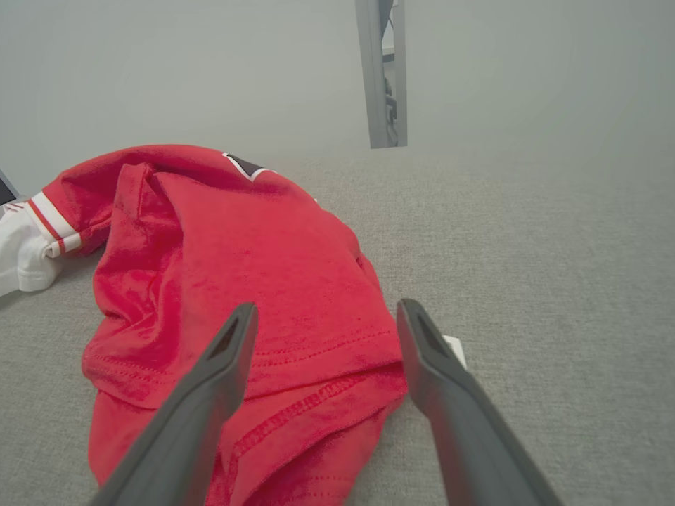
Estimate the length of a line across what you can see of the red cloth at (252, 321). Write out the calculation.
Real size: about 14.2 cm
Edges: (82, 361), (380, 292)
Apparent size = sqrt((380 - 82)^2 + (361 - 292)^2) = 306 px
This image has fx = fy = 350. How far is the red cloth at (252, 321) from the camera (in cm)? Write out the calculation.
Depth = focal length * real size / apparent size = 350 * 14.2 / 306 = 16.2 cm
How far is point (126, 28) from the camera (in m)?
0.592
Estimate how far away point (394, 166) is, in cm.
31.6
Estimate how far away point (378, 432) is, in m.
0.126
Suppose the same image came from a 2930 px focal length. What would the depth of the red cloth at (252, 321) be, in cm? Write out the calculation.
Depth = focal length * real size / apparent size = 2930 * 14.2 / 306 = 136.0 cm
